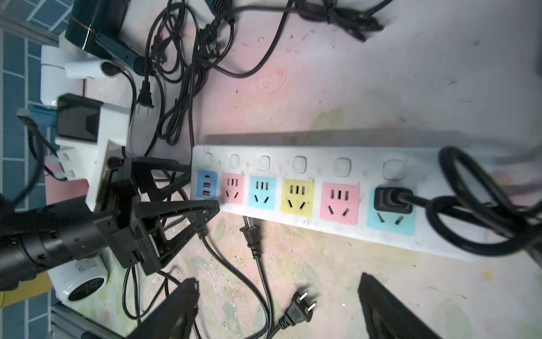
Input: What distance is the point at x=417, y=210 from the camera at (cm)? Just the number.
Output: 14.5
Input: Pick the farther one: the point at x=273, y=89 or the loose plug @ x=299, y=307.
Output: point at x=273, y=89
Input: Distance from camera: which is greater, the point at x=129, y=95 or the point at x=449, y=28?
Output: point at x=129, y=95
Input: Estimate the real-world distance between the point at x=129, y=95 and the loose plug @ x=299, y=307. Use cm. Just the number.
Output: 47.1
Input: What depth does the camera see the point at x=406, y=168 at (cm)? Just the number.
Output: 15.0
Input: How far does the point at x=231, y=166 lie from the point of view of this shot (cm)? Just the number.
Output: 22.9
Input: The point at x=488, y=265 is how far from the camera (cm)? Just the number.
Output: 15.3
